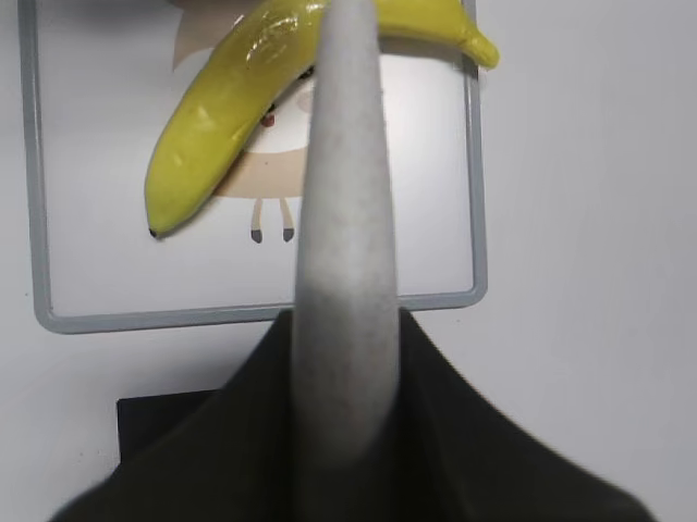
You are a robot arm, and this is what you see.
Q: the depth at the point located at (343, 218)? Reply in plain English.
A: Depth: 8.9 centimetres.
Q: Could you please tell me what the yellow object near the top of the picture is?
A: A banana
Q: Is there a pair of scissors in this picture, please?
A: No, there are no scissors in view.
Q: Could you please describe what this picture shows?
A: A yellow banana lies on a white, grey-rimmed board or tray with a cartoon animal drawing on it, set on a pale surface, with a blurry grey gripper part in the foreground.
